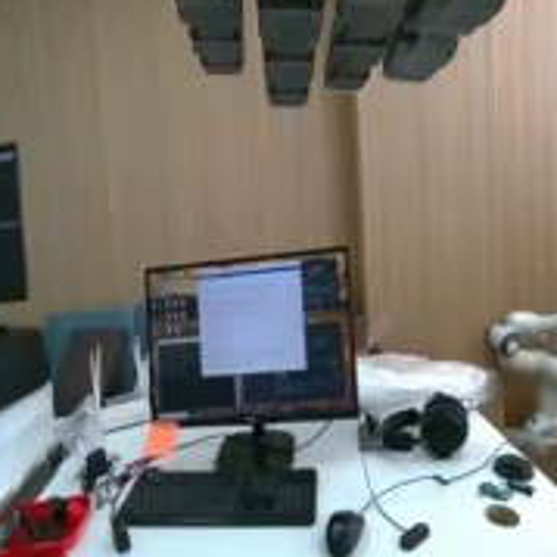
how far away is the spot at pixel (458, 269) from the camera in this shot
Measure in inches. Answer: Maybe 104.5in.
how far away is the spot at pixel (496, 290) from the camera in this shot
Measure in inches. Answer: Maybe 106.3in.
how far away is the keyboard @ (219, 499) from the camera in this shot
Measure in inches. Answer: Maybe 37.6in.
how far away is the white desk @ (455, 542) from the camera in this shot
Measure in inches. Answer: Maybe 31.8in.
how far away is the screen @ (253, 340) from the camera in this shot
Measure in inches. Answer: Maybe 43.4in.
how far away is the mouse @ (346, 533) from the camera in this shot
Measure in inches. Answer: Maybe 31.6in.
